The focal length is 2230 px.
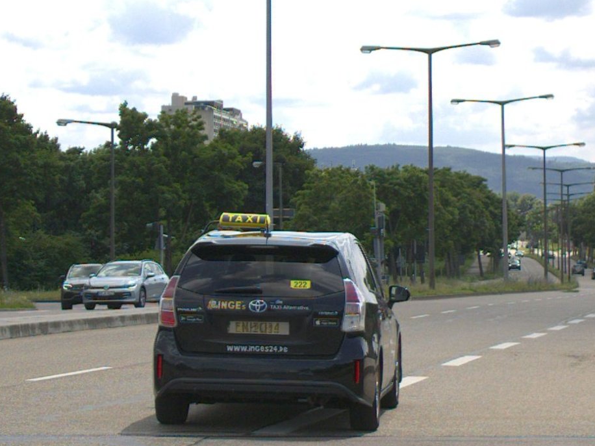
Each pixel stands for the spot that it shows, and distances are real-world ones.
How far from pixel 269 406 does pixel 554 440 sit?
2219mm

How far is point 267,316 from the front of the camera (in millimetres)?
16139

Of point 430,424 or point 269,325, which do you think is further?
point 430,424

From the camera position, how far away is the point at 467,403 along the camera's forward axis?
832 inches

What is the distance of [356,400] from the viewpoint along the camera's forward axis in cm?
1623

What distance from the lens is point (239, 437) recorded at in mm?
16724

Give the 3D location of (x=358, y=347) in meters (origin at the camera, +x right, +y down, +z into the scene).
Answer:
(0.45, 0.91, 16.28)

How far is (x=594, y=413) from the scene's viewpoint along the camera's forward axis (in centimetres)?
2011

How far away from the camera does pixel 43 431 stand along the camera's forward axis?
16786 mm

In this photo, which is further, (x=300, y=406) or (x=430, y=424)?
(x=430, y=424)

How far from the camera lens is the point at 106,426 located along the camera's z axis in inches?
678

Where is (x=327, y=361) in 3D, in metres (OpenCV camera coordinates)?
(0.21, 1.00, 16.24)

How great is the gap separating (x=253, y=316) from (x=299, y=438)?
1.11 meters

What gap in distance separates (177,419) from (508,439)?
2551 mm

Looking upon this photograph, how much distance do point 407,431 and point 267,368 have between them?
189 cm

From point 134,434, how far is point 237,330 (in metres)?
1.13

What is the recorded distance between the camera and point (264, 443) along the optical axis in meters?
16.3

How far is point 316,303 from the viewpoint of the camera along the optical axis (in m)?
16.2

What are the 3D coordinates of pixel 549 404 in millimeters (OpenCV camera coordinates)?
(2377, 1710, 21148)

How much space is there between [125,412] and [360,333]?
3.33m
